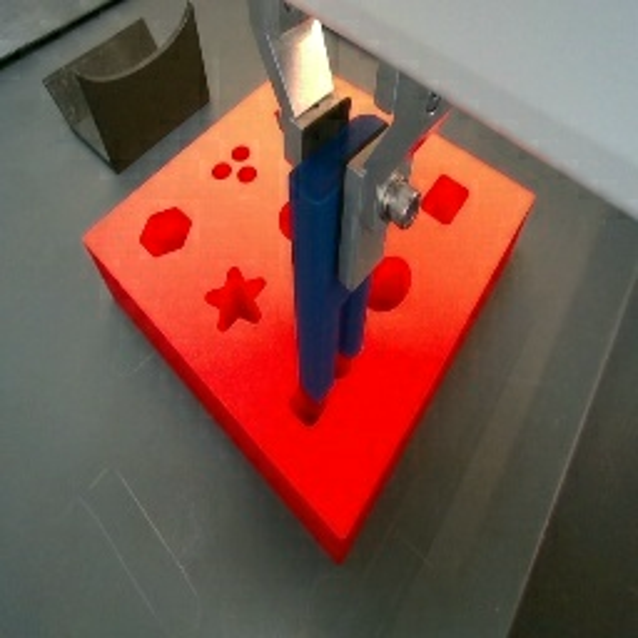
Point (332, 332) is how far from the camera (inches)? Estimated at 6.3 inches.
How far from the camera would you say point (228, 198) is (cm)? Looks like 28.2 centimeters.
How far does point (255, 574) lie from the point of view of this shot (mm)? It's 220 millimeters away.
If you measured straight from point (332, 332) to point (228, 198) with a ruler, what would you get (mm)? I'd say 157 millimeters.
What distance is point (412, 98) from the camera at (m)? Roughly 0.100 meters.
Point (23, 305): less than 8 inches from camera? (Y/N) N
